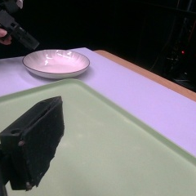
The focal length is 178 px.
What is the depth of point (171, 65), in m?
1.98
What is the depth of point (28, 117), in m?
0.07
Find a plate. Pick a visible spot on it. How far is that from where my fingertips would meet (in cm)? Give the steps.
Where the fingertips would meet: at (132, 108), depth ≈ 11.2 cm
Plate: at (56, 62), depth ≈ 56.1 cm
Forward = object depth − fingertip depth = 56.1 − 11.2 = 44.9 cm
Right of the fingertips ≈ -20.3 cm
Down from the fingertips ≈ -11.8 cm
Distance = √(forward² + right² + down²) = √(44.9² + (-20.3)² + (-11.8)²) = 50.7 cm
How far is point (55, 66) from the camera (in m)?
0.54
